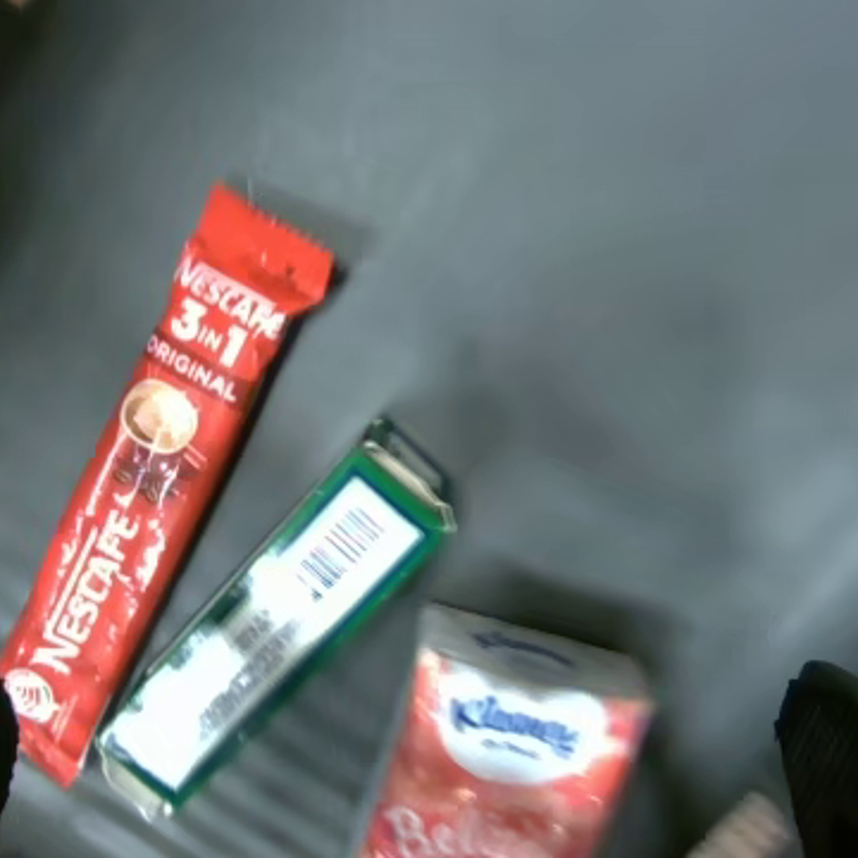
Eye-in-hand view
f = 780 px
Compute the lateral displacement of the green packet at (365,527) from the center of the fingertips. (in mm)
left by 7mm

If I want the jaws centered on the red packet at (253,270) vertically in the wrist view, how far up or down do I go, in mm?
up by 28mm

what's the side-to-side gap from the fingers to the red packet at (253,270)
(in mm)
left by 33mm

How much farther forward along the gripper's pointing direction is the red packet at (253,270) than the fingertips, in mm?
102mm

